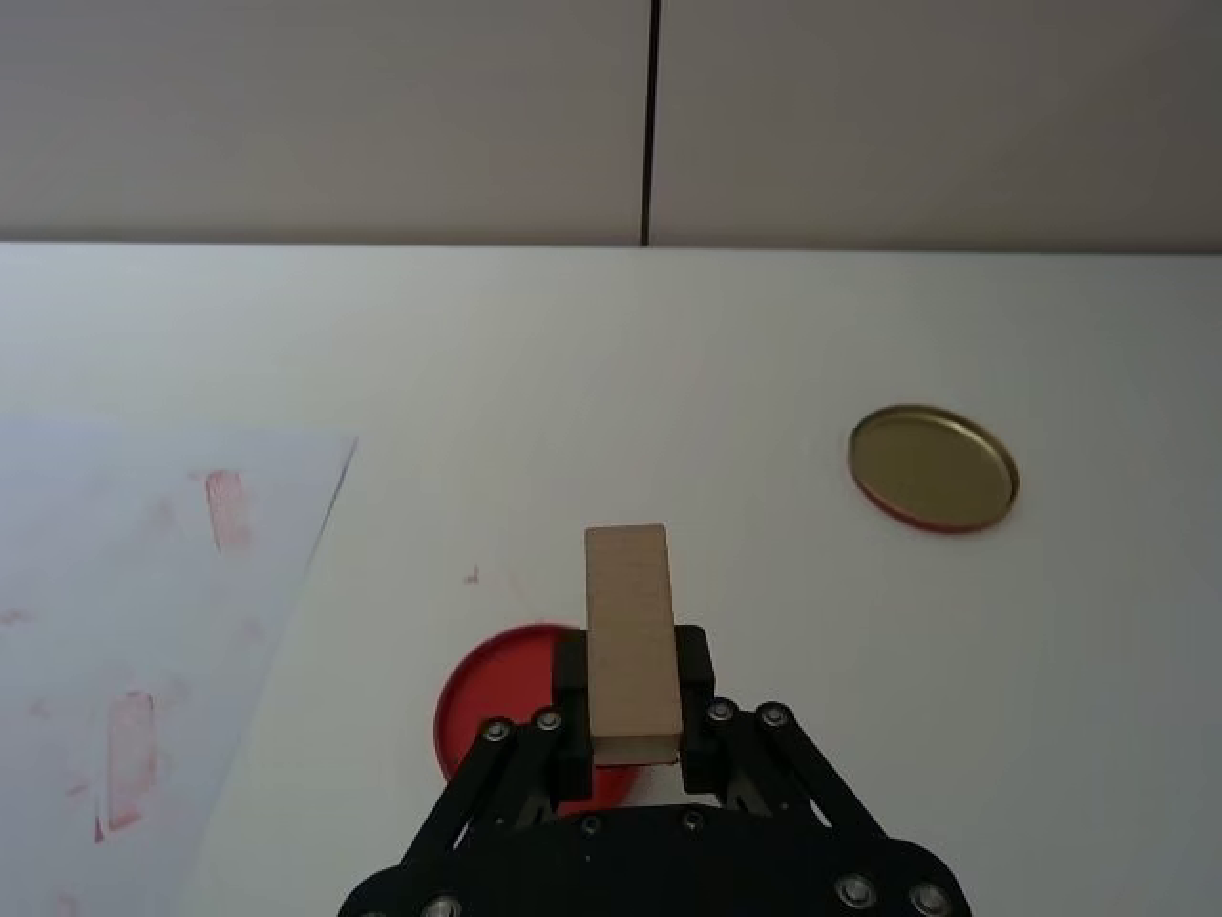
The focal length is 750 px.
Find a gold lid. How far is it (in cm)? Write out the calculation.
Position in the image: (934, 465)
Edge pixels: (854, 430), (1011, 509)
Apparent span = sqrt((1011 - 854)^2 + (509 - 430)^2) = 176 px
Physical span ≈ 6.7 cm
Distance = focal length * physical span / apparent span = 750 * 6.7 / 176 = 28.6 cm
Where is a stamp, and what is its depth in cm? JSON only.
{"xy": [629, 629], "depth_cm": 15.7}
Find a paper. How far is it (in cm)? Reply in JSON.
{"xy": [115, 574], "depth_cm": 26.9}
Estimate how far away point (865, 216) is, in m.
0.41
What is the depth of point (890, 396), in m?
0.34
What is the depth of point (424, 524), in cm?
28.7
